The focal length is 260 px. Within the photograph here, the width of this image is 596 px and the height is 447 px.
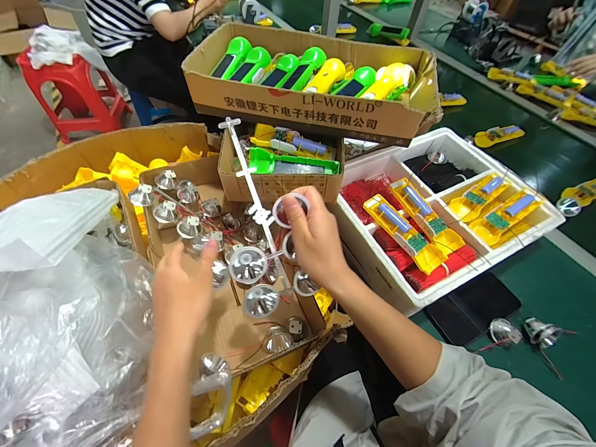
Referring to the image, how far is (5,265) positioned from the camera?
24.0cm

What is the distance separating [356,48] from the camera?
52.9 cm

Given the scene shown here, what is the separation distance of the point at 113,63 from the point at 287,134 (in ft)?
3.761

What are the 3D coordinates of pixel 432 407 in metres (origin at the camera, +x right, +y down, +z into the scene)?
(0.154, 0.211, 0.295)

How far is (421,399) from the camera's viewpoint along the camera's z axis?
1.009ft

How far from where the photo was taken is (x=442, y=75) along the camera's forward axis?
4.132ft

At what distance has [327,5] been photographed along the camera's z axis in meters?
0.829

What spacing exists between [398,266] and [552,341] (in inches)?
10.31

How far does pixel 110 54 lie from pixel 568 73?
175.6 centimetres

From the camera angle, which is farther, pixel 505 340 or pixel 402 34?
pixel 402 34

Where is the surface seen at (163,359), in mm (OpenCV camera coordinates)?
(-140, 142, 268)

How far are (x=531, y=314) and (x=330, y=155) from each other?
455 millimetres

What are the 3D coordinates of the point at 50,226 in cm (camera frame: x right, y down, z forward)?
(-30.2, 0.3, 31.4)

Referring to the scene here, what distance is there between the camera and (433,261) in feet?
1.431

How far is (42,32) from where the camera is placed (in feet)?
4.312

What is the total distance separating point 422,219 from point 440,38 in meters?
1.172

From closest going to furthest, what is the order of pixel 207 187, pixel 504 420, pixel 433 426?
pixel 504 420 < pixel 433 426 < pixel 207 187

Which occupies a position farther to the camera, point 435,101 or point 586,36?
point 586,36

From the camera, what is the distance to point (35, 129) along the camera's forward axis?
1.674 metres

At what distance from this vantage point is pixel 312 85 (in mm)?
479

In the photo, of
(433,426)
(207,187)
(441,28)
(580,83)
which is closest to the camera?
(433,426)

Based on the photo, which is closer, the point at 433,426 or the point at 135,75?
the point at 433,426

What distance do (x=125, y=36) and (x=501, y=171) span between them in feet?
4.645
